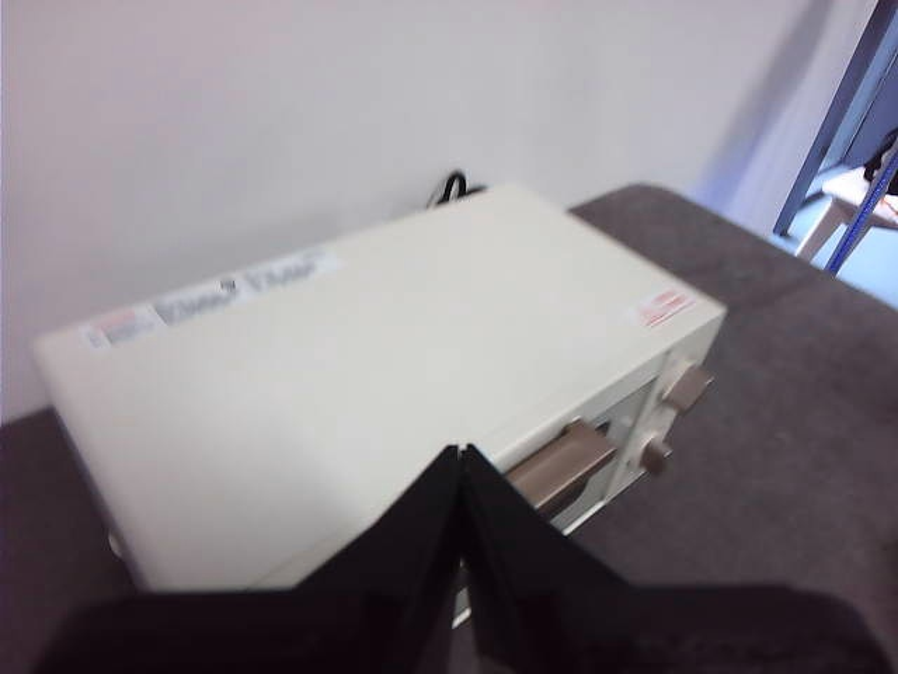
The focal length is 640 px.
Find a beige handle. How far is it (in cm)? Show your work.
Pixel: (560, 472)
Opposite edges: (546, 445), (582, 486)
Apparent size = √((582 - 546)² + (486 - 445)²) = 55 px
Physical size ≈ 2.7 cm
Distance = focal length · physical size / apparent size = 640 · 2.7 / 55 = 31.4 cm
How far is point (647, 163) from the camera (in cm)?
102.5
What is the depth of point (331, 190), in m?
0.640
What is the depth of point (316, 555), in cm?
26.2
